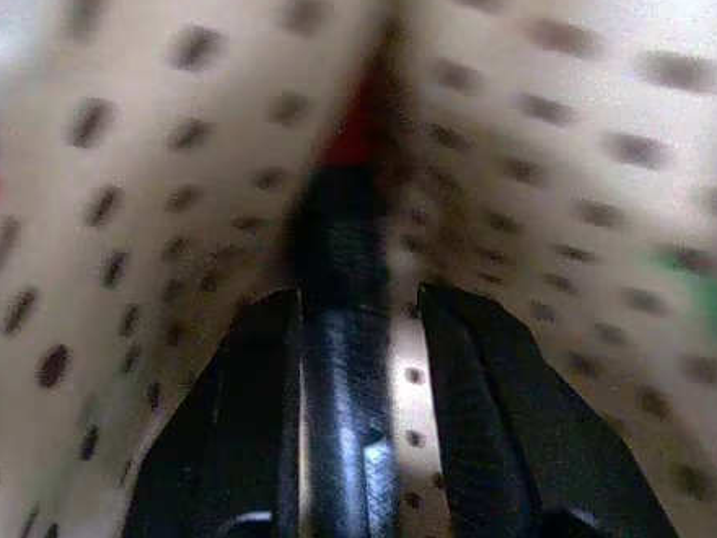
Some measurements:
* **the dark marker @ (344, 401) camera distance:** 0.113 m
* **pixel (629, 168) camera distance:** 0.072 m
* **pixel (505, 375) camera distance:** 0.074 m
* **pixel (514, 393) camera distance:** 0.072 m
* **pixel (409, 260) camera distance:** 0.111 m
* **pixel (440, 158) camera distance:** 0.094 m
